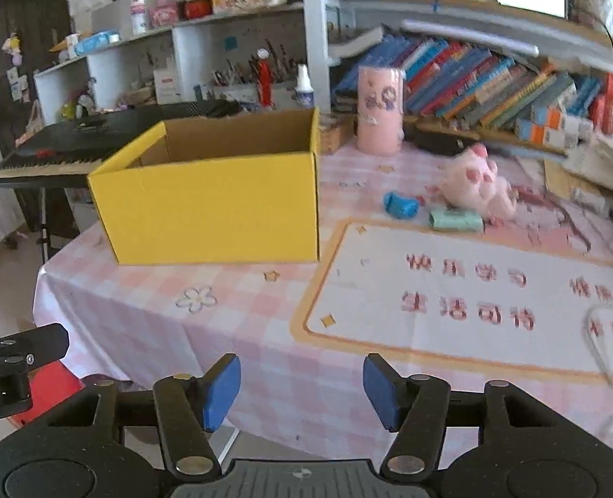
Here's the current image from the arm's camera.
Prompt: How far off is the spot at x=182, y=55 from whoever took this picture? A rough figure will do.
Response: About 84 centimetres from the camera.

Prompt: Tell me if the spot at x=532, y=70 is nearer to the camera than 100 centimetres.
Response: Yes

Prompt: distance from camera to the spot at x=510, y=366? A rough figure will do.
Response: Around 24 centimetres.

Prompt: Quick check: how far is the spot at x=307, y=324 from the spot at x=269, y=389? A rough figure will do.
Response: Close to 7 centimetres.

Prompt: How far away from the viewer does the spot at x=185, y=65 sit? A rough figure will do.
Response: It's about 87 centimetres away.

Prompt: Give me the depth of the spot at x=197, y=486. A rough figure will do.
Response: Roughly 5 centimetres.

